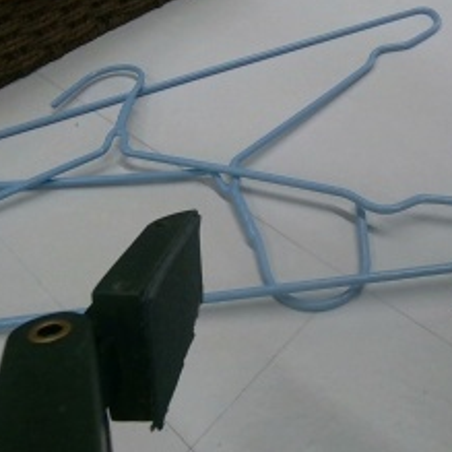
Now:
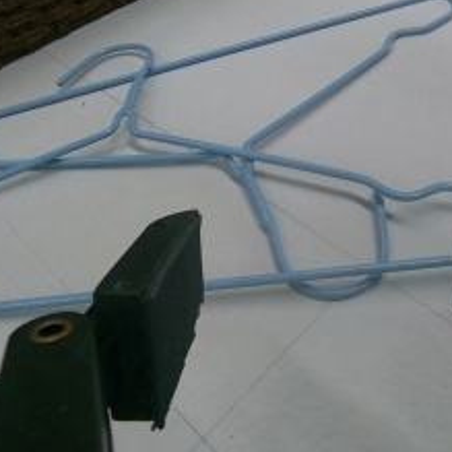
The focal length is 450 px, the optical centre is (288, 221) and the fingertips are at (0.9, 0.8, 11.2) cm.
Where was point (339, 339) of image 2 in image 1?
[322, 349]
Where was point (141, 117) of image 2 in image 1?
[132, 137]
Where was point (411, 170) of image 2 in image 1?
[392, 183]
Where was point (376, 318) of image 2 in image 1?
[358, 328]
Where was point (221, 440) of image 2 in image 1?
[209, 449]
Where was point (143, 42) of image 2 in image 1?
[134, 62]
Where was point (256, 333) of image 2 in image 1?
[242, 344]
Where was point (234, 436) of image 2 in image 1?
[221, 445]
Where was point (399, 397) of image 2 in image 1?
[379, 404]
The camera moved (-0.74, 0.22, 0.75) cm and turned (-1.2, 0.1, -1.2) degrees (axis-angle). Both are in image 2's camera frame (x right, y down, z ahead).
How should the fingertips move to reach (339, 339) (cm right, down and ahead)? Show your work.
Same point in image 1: (322, 349)
Lens distortion: small
Corrected for the turn = (322, 349) rotated by (1.2, -0.1, 1.2) degrees = (318, 340)
Parallax in x = 318 − 339 = -21 px
Pixels from centre = 318 − 288 = 30 px
Depth = (focal length × move right − pixels from centre × move ahead) / parallax = (450 × (-0.74) − 30 × 0.75) / (-21) = (-333 − 22.5) / (-21) = -355.5 / (-21) = 16.9 cm
Right of the camera = (x − centre x) × depth / focal length = (339 − 288) × 16.9 / 450 = 1.9 cm
Down from the camera = (y − centre y) × depth / focal length = (339 − 221) × 16.9 / 450 = 4.4 cm
Offset = (right, down, depth) − fingertips = (1.9, 4.4, 16.9) − (0.9, 0.8, 11.2) = (1.0, 3.6, 5.7) cm
Between the fingers? no
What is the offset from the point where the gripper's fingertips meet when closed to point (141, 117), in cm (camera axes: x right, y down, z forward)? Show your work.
Same point in image 1: (132, 137)
Lens distortion: small
Corrected for the turn = (132, 137) rotated by (1.2, -0.1, 1.2) degrees = (132, 124)
Parallax in x = 132 − 141 = -9 px, too small to triangulate
Depth ≈ 26.5 cm
Right of the camera = (x − centre x) × depth / focal length = (141 − 288) × 26.5 / 450 = -8.7 cm
Down from the camera = (y − centre y) × depth / focal length = (117 − 221) × 26.5 / 450 = -6.1 cm
Offset = (right, down, depth) − fingertips = (-8.7, -6.1, 26.5) − (0.9, 0.8, 11.2) = (-9.6, -6.9, 15.3) cm
Between the fingers? no
